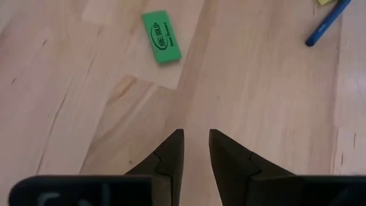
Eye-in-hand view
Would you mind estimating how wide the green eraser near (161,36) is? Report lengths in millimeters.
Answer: 20 mm.
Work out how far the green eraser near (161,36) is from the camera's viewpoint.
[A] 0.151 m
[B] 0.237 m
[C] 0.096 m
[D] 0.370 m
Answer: A
